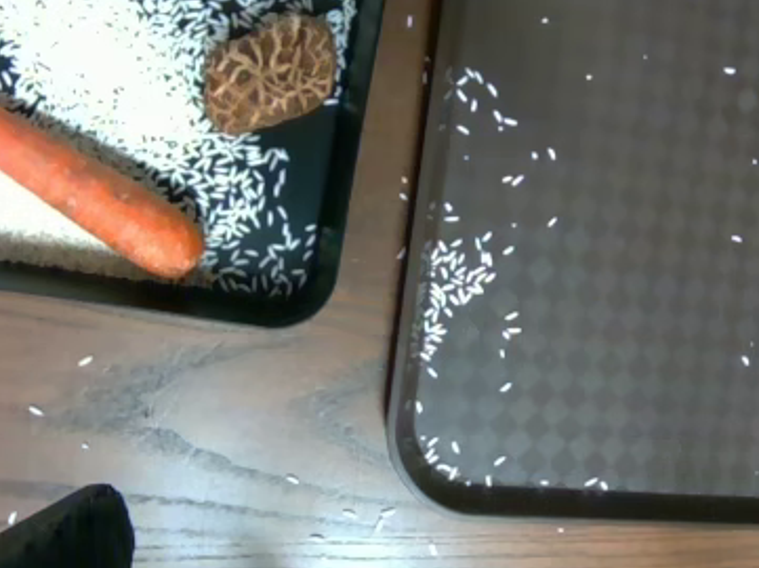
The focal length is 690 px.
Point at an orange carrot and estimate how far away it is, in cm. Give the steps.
Position in the image: (129, 219)
Edge pixels: (29, 188), (59, 142)
Size in pixels = sqrt((59 - 29)^2 + (188 - 142)^2) = 55 px
Actual size ≈ 2.2 cm
Depth = focal length * actual size / size in pixels = 690 * 2.2 / 55 = 27.6 cm
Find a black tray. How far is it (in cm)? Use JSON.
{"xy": [728, 78], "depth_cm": 36.7}
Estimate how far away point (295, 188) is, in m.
0.315
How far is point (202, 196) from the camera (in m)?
0.306
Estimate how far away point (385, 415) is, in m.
0.331
